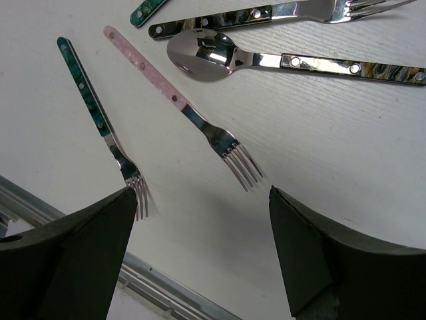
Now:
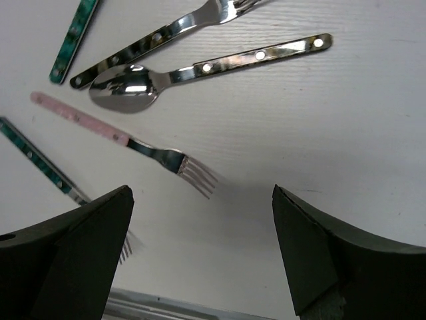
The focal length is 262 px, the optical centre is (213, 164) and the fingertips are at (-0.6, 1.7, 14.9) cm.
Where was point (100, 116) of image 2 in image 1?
[165, 72]
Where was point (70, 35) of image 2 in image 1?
out of view
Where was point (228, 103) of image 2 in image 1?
[300, 105]
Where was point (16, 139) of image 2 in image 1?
[74, 66]
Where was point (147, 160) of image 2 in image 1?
[196, 132]
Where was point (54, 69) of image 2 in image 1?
[138, 10]
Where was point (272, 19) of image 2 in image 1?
[380, 36]
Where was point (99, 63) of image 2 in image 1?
[186, 20]
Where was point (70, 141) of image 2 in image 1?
[126, 86]
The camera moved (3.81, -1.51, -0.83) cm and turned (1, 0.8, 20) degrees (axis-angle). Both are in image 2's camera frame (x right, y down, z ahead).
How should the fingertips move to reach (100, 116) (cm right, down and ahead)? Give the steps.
Same point in image 1: (165, 72)
Lens distortion: small
With the camera's turn undone = (165, 72) rotated by (-1, -0.8, -20) degrees = (134, 99)
Disparity in x = 134 - 100 = 34 px
Pixels from centre = 134 - 213 = -79 px
Depth = (focal length · move right - pixels from centre · move ahead) / disparity = (262 · 3.81 - (-79) · (-0.83)) / 34 = (998.22 - 65.57) / 34 = 932.65 / 34 = 27.4 cm
Right of the camera = (x - centre x) · depth / focal length = (100 - 213) · 27.4 / 262 = -11.8 cm
Down from the camera = (y - centre y) · depth / focal length = (116 - 164) · 27.4 / 262 = -5.0 cm
From the fingertips = (right, down, depth) - fingertips = (-11.8, -5.0, 27.4) - (-0.6, 1.7, 14.9) = (-11.2, -6.7, 12.5) cm
If I closed now, would that point be between the fingertips? no
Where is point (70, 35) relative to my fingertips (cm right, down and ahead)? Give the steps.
Same point in image 1: out of view, so can't triangulate
Depth ≈ 24.3 cm
Right of the camera ≈ -13.4 cm
Down from the camera ≈ -12.2 cm
From the fingertips = (right, down, depth) - fingertips = (-13.4, -12.2, 24.3) - (-0.6, 1.7, 14.9) = (-12.8, -13.9, 9.4) cm
If I closed now, would that point be between the fingertips? no
